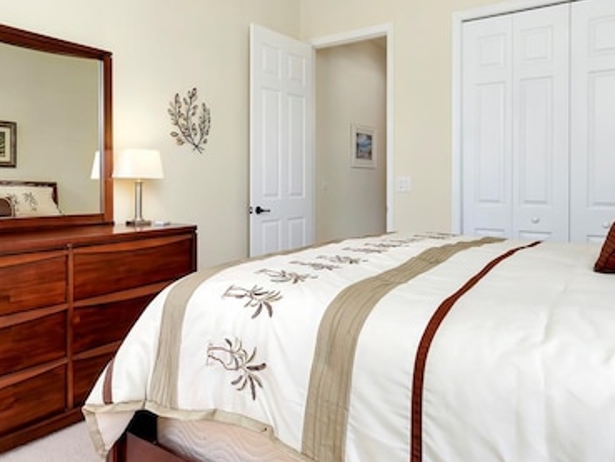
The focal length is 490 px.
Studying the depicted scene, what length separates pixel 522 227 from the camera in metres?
3.46

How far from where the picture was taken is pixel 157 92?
312 centimetres

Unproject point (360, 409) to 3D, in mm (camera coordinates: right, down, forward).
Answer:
(115, 378, 1075)

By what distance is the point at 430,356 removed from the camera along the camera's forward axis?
1.00 metres

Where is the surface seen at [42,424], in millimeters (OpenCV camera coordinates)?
(-1120, 810, 2127)

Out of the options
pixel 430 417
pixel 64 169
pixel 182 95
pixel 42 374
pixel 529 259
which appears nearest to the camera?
pixel 430 417

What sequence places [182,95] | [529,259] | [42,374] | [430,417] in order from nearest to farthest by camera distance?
[430,417]
[529,259]
[42,374]
[182,95]

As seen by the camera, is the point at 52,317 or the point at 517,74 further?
the point at 517,74

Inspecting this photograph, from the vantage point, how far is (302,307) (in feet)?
3.99

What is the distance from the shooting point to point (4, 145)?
2.38 meters

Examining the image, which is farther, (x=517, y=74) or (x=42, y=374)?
(x=517, y=74)

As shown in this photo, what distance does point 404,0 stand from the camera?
375 centimetres

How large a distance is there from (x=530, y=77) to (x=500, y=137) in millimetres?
452

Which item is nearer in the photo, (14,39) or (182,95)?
(14,39)

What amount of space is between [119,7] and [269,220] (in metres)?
1.84

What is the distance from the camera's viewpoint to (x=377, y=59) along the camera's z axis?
563cm

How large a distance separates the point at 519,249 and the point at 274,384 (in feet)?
4.40

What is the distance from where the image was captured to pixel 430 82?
367cm

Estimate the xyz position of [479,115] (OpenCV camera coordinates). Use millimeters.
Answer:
(1268, -855, 3546)

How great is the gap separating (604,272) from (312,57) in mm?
3290

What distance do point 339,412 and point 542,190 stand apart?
2837 mm

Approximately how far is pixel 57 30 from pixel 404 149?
8.22 ft

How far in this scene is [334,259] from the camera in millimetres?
1723
